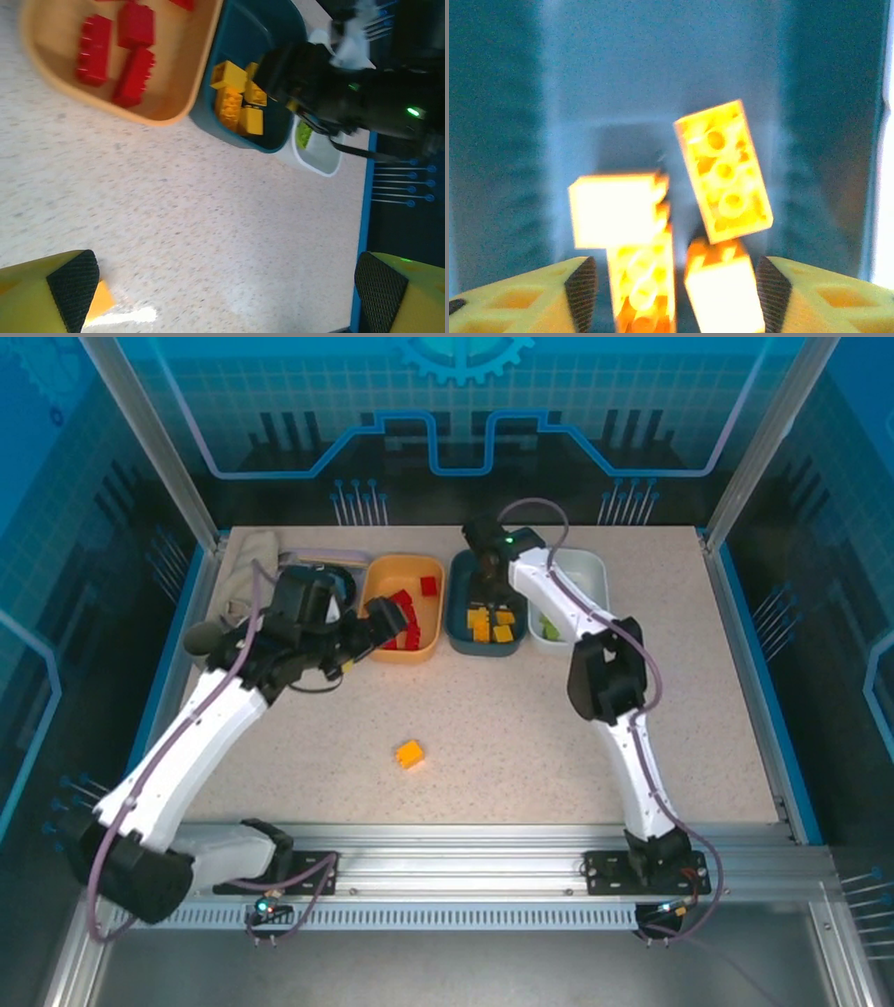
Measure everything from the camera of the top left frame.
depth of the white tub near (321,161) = 0.524 m
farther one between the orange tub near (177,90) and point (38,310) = The orange tub near (177,90)
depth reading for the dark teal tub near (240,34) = 0.431 m
